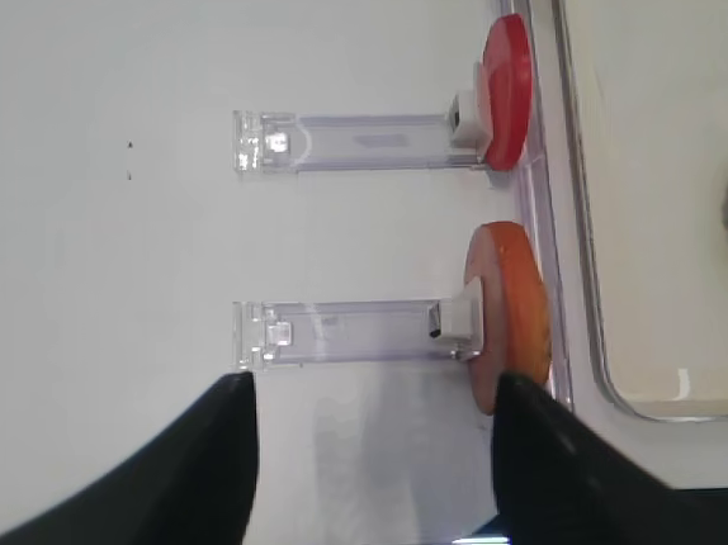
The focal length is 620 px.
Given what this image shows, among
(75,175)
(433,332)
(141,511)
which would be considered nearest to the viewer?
(141,511)

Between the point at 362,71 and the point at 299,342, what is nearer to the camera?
the point at 299,342

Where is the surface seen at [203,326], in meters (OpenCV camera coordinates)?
(-0.090, 0.030, 0.351)

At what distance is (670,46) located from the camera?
0.394m

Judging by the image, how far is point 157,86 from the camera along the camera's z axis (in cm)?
37.9

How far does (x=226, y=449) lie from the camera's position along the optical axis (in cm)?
9.8

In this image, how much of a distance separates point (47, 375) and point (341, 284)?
6.55 inches

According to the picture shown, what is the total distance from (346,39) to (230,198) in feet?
0.413

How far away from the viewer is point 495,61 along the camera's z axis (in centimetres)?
33.0

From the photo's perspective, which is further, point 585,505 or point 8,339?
point 8,339

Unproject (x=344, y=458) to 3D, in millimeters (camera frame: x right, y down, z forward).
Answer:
(-11, 100, 340)

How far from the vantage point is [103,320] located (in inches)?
13.78

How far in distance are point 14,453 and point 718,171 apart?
43.2 cm

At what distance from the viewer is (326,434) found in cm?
34.2

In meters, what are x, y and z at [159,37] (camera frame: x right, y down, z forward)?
(-0.127, -0.146, 0.387)

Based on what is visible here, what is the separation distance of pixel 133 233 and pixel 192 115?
7.9 centimetres

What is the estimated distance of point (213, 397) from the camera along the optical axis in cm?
10.5

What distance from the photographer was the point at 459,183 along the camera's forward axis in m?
0.374

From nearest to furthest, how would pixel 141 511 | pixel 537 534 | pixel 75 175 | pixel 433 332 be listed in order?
pixel 141 511, pixel 537 534, pixel 433 332, pixel 75 175

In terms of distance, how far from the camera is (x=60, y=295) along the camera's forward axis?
0.352 metres

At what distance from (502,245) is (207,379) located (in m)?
0.178

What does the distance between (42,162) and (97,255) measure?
6.6 centimetres

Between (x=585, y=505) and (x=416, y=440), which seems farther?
(x=416, y=440)
